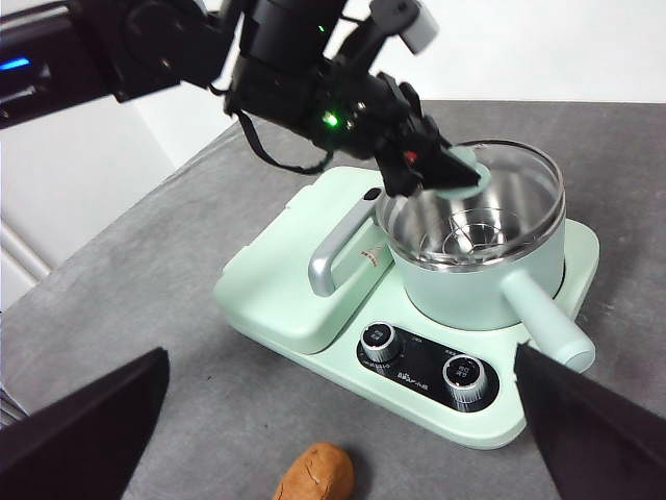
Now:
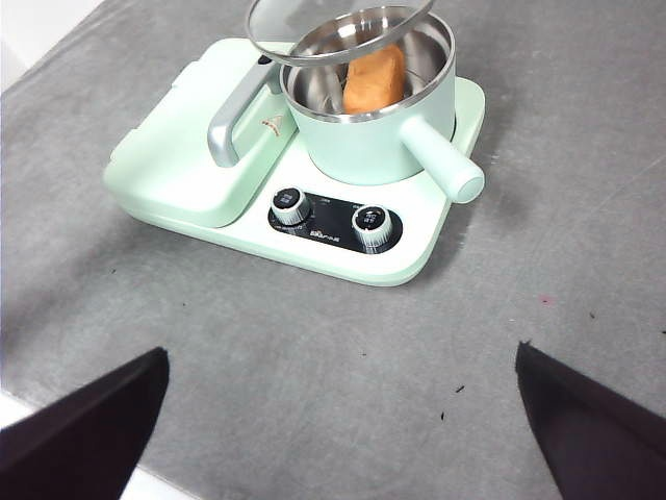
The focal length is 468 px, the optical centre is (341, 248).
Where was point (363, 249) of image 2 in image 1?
[453, 404]
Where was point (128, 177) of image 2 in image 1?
[234, 294]
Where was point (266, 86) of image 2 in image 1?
[370, 219]
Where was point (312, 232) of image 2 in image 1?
[400, 374]
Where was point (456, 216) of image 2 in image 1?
hidden
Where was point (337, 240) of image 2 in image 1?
[426, 387]
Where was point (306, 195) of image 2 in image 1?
[397, 331]
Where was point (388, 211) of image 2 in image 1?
[483, 366]
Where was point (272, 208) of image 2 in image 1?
[361, 343]
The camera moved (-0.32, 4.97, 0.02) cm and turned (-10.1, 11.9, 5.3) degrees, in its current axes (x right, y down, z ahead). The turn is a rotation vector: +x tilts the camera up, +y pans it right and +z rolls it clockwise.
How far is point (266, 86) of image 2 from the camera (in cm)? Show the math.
Same point in image 1: (370, 219)
Lens distortion: small
Without the rotation = (370, 219) rotated by (10.1, -11.9, -5.3) degrees = (265, 135)
Parallax in y = 135 - 86 = 49 px
Pixels from centre = 135 - 248 = -113 px
Depth = (focal length × move down - pixels from centre × move ahead) / parallax = (468 × 4.97 - (-113) × 0.02) / 49 = (2325.96 - (-2.26)) / 49 = 2328.22 / 49 = 47.5 cm
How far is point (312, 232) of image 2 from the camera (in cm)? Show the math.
Same point in image 1: (400, 374)
Lens distortion: small
Without the rotation = (400, 374) rotated by (10.1, -11.9, -5.3) degrees = (309, 287)
Parallax in y = 287 - 232 = 55 px
Pixels from centre = 287 - 248 = 39 px
Depth = (focal length × move down - pixels from centre × move ahead) / parallax = (468 × 4.97 - 39 × 0.02) / 55 = (2325.96 - 0.78) / 55 = 2325.18 / 55 = 42.3 cm
